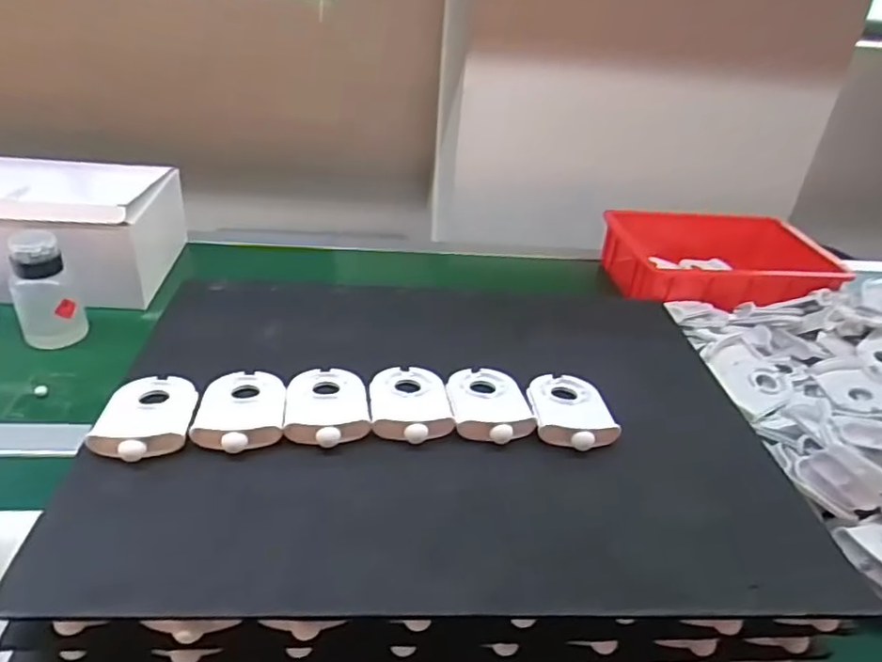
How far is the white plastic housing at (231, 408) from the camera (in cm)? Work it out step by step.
Edges: (190, 428), (282, 428)
True span ≈ 6.6 cm
Span in pixels = 282 - 190 = 92 px
Focal length ≈ 630 px
Distance = focal length * true span / span in pixels = 630 * 6.6 / 92 = 45.2 cm
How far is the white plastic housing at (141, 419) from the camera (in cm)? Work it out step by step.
Edges: (85, 435), (186, 435)
True span ≈ 6.9 cm
Span in pixels = 186 - 85 = 101 px
Distance = focal length * true span / span in pixels = 630 * 6.9 / 101 = 43.0 cm
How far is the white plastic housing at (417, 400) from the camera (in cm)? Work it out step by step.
Edges: (369, 405), (449, 405)
True span ≈ 6.0 cm
Span in pixels = 449 - 369 = 80 px
Distance = focal length * true span / span in pixels = 630 * 6.0 / 80 = 47.2 cm
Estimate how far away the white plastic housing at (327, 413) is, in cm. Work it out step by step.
Edges: (284, 414), (369, 415)
True span ≈ 6.3 cm
Span in pixels = sqrt((369 - 284)^2 + (415 - 414)^2) = 85 px
Distance = focal length * true span / span in pixels = 630 * 6.3 / 85 = 46.7 cm
